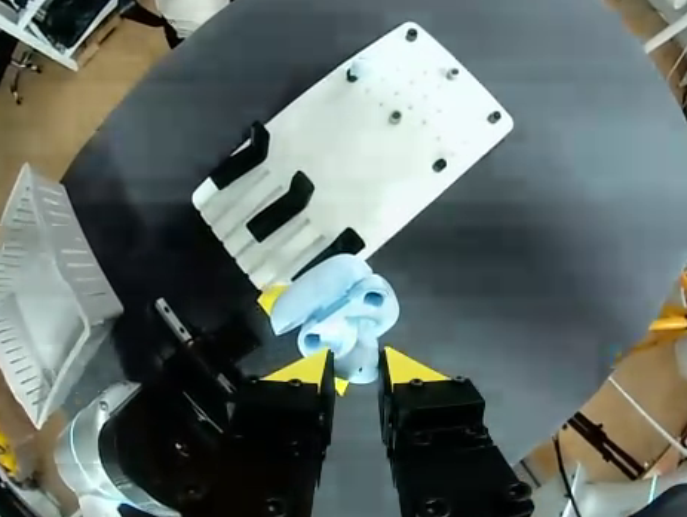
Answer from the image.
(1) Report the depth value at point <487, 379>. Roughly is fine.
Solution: About 29 cm.
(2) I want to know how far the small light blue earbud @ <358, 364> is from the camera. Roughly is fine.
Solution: About 13 cm.
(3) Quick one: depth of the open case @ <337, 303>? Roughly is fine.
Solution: About 14 cm.
